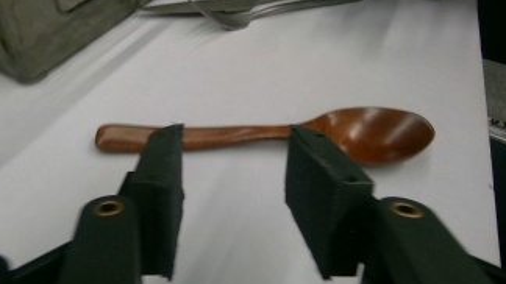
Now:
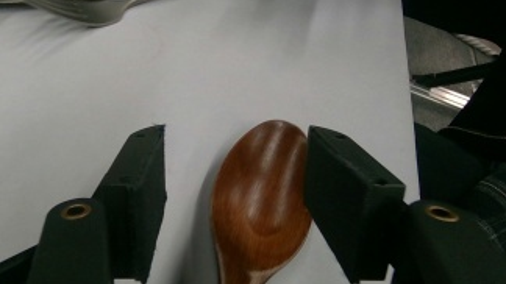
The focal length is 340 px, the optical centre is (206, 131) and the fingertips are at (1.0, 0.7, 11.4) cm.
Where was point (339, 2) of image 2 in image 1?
[413, 21]
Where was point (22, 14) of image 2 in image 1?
[183, 20]
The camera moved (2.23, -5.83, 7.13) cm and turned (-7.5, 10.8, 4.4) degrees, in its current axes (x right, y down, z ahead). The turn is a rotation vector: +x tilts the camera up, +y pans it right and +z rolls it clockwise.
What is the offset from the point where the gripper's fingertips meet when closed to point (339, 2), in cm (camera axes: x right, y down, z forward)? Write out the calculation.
Same point in image 1: (413, 21)
Lens distortion: small
Corrected for the turn = (413, 21) rotated by (7.5, -10.8, -4.4) degrees = (332, -31)
Disparity in y = -31 − 2 = -33 px
Pixels from centre = -31 − 131 = -162 px
Depth = (focal length × move down − pixels from centre × move ahead) ÷ disparity = (340 × (-5.83) − (-162) × 7.13) ÷ (-33) = (-1982.2 − (-1155.06)) ÷ (-33) = -827.14 ÷ (-33) = 25.1 cm
Right of the camera = (x − centre x) × depth ÷ focal length = (339 − 206) × 25.1 ÷ 340 = 9.8 cm
Down from the camera = (y − centre y) × depth ÷ focal length = (2 − 131) × 25.1 ÷ 340 = -9.5 cm
From the fingertips = (right, down, depth) − fingertips = (9.8, -9.5, 25.1) − (1.0, 0.7, 11.4) = (8.8, -10.2, 13.7) cm
Between the fingers? no
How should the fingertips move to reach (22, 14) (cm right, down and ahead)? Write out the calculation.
Same point in image 1: (183, 20)
Lens distortion: small
Corrected for the turn = (183, 20) rotated by (7.5, -10.8, -4.4) degrees = (103, -32)
Disparity in x = 103 − 22 = 81 px
Pixels from centre = 103 − 206 = -103 px
Depth = (focal length × move right − pixels from centre × move ahead) ÷ disparity = (340 × 2.23 − (-103) × 7.13) ÷ 81 = (758.2 − (-734.39)) ÷ 81 = 1492.59 ÷ 81 = 18.4 cm
Right of the camera = (x − centre x) × depth ÷ focal length = (22 − 206) × 18.4 ÷ 340 = -10.0 cm
Down from the camera = (y − centre y) × depth ÷ focal length = (14 − 131) × 18.4 ÷ 340 = -6.3 cm
From the fingertips = (right, down, depth) − fingertips = (-10.0, -6.3, 18.4) − (1.0, 0.7, 11.4) = (-11.0, -7.0, 7.0) cm
Between the fingers? no
